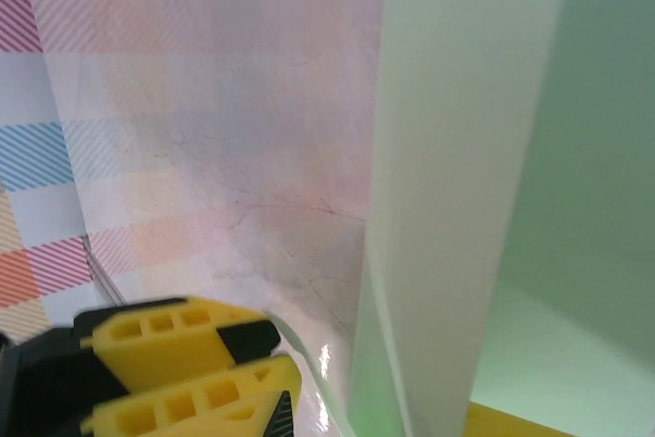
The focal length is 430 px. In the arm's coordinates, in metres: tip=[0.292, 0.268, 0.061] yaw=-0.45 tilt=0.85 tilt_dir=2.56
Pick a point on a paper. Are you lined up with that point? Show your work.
Paper: at (456, 207)
Going straight down, the gripper lands at: (480, 329)
Offset right in the picture: about -0.008 m
Offset up in the picture: about 0.036 m
Picture right, in the arm's axes = (cos(yaw), sin(yaw)) = (cos(-0.45), sin(-0.45)) = (0.900, -0.435)
Picture up, in the arm's axes = (-sin(yaw), cos(yaw)) = (0.435, 0.900)
Move = offset right * picture right + offset up * picture up = -0.008 * (0.900, -0.435) + 0.036 * (0.435, 0.900) = (0.008, 0.036) m
Goal = tip + move = (0.292, 0.268) + (0.008, 0.036) = (0.300, 0.304) m
Length of the move = sqrt(0.008^2 + 0.036^2) = 0.037 m
Lined up (within 0.02 m)? 0.037 >= 0.02, so no
